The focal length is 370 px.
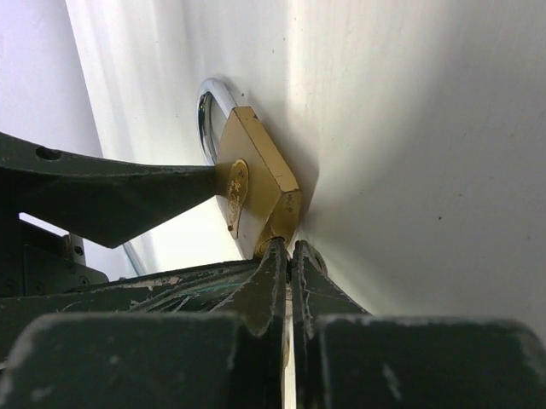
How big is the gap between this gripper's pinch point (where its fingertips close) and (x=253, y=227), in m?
0.018

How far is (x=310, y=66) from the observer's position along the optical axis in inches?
4.93

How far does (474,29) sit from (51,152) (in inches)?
6.04

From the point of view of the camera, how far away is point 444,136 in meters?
0.089

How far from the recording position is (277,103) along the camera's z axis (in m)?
0.149

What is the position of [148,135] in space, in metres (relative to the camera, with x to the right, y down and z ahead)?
(-0.116, -0.065, 0.350)

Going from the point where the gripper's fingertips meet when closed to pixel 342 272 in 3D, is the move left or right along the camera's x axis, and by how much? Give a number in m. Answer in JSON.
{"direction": "right", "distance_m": 0.020}

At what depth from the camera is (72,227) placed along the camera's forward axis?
170 millimetres

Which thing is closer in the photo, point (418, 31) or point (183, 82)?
point (418, 31)

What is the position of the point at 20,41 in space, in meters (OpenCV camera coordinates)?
(-0.385, -0.249, 0.582)

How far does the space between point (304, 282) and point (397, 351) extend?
0.218 ft

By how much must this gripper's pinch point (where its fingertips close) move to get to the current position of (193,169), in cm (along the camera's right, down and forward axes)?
(-4.5, -3.4, 2.8)

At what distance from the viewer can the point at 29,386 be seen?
3.2 centimetres

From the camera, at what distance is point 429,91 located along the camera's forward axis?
8.9cm

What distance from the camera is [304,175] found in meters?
0.147

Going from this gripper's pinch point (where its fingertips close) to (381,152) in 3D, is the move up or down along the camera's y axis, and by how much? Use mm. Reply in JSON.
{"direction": "up", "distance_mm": 33}

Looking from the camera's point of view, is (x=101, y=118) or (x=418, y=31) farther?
(x=101, y=118)

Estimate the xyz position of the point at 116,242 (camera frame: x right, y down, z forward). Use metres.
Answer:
(-0.079, 0.019, 0.191)

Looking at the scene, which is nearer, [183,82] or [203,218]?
[183,82]

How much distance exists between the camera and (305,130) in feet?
0.450

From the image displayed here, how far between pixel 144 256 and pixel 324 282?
1.733 feet

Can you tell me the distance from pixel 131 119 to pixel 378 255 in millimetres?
339

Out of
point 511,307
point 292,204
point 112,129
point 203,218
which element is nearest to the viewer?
point 511,307

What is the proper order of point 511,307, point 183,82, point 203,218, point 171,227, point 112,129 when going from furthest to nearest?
1. point 112,129
2. point 171,227
3. point 203,218
4. point 183,82
5. point 511,307

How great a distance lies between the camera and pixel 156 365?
32mm

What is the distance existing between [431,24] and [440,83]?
0.045 ft

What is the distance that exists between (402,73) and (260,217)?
7.8 cm
